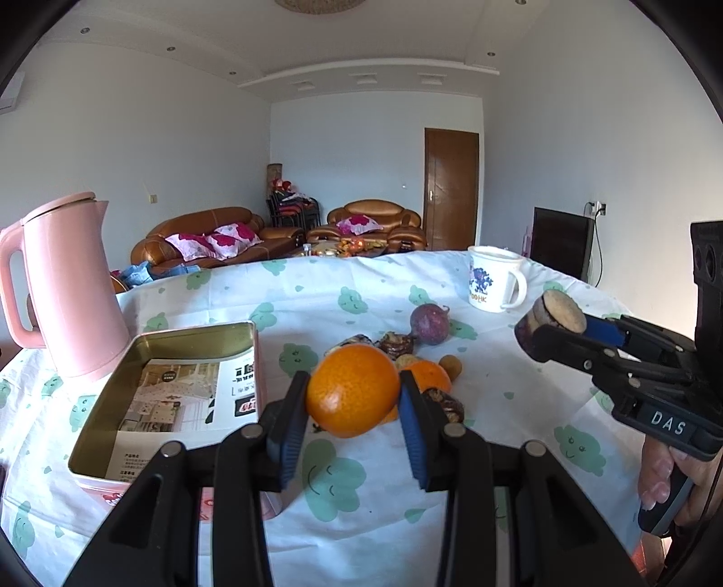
quick one: x, y, z of the white mug from the camera in centimetres? axes x forward, y right, z up.
Answer:
(39.1, 22.4, 5.8)
